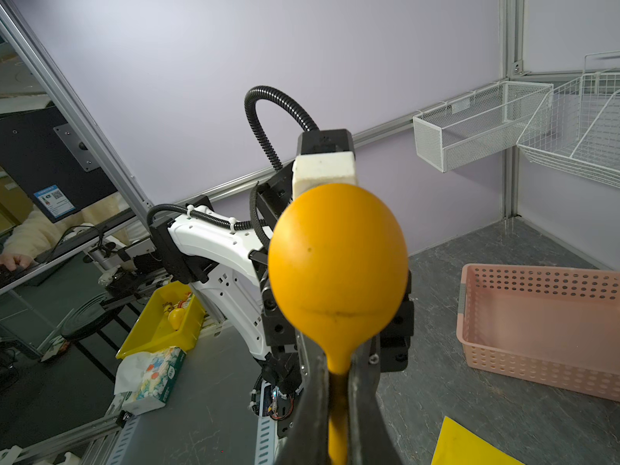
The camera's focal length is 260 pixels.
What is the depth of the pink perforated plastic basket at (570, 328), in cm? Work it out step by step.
Actual span: about 23.0 cm
Opposite edges: (566, 388), (593, 269)
Span in the image = sqrt((593 - 566)^2 + (388 - 269)^2) = 122 px
Depth = focal length * actual span / span in the image = 260 * 23.0 / 122 = 49.0 cm
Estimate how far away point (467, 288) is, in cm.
60.0
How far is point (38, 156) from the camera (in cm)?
63.6
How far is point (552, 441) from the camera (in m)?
0.404
